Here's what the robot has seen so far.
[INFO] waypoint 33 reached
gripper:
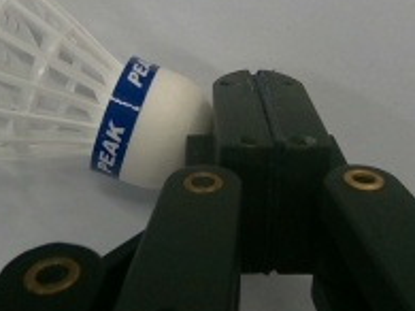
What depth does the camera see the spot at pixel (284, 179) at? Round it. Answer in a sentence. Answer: I'd say 8 cm.
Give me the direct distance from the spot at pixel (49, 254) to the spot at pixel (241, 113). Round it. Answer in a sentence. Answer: It comes to 4 cm.
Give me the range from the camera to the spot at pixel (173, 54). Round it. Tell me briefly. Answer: About 12 cm from the camera.
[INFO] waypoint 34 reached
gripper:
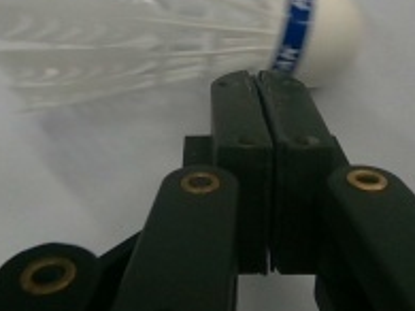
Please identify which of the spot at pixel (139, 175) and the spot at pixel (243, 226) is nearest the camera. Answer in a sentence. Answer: It looks like the spot at pixel (243, 226) is nearer.
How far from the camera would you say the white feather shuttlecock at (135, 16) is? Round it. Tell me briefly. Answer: About 10 cm.
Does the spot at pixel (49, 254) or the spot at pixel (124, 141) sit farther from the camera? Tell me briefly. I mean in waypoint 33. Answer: The spot at pixel (124, 141).
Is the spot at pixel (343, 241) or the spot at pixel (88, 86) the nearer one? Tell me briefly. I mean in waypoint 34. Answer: the spot at pixel (343, 241)
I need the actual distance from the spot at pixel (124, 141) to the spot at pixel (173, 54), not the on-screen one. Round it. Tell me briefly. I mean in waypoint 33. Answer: Just about 4 cm.
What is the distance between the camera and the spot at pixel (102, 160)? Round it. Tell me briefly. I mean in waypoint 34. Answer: Close to 12 cm.
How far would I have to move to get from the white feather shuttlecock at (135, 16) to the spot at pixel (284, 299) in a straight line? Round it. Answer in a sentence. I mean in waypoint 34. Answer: That's roughly 7 cm.
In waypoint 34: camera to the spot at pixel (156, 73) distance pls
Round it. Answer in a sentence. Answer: That's 11 cm.
